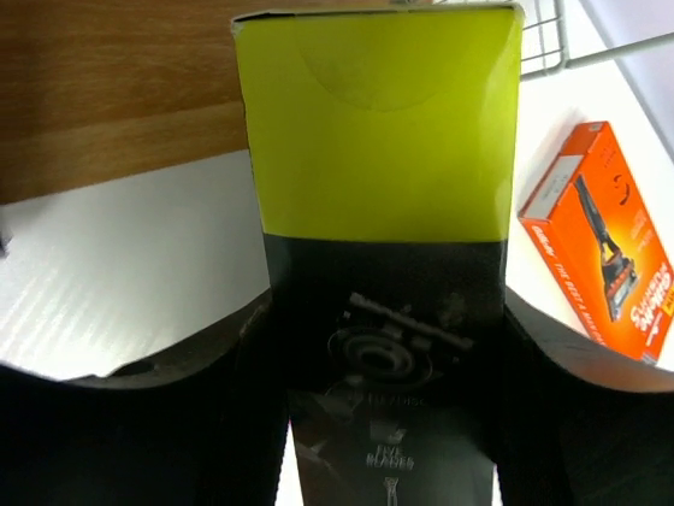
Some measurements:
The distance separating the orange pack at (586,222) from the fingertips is 21.8 cm.
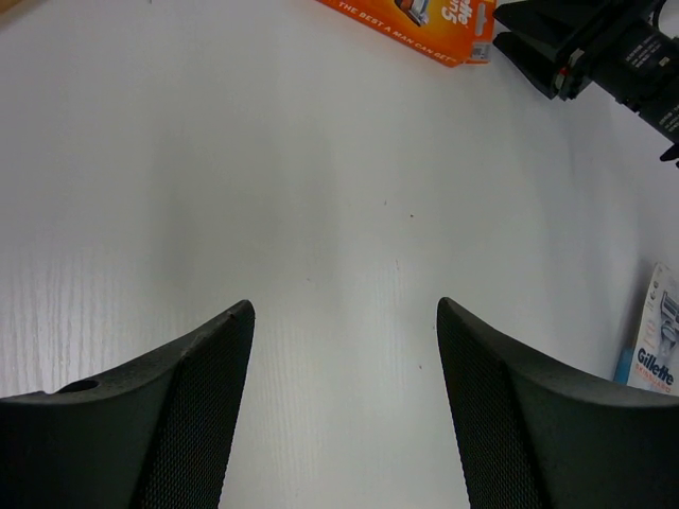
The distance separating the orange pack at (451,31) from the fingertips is 34.0 cm.
